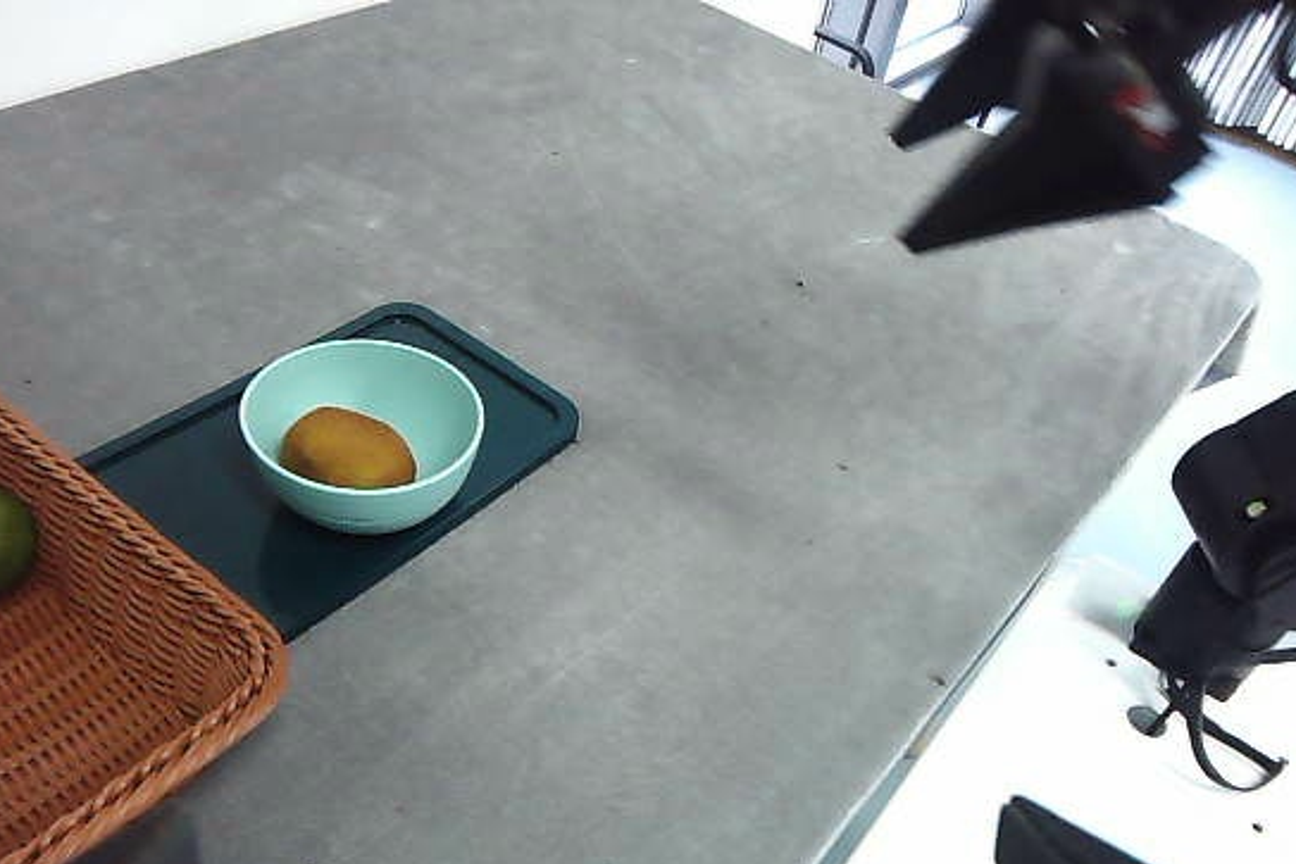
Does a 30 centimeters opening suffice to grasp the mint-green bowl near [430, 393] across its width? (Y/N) Y
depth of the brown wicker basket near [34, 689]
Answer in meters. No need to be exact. about 0.47 meters
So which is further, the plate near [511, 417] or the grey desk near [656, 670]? the plate
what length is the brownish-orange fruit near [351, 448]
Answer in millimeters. about 66 millimeters
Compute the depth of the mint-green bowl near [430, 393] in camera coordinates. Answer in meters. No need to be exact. about 0.60 meters
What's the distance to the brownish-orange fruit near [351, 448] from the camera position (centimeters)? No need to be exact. about 54 centimeters
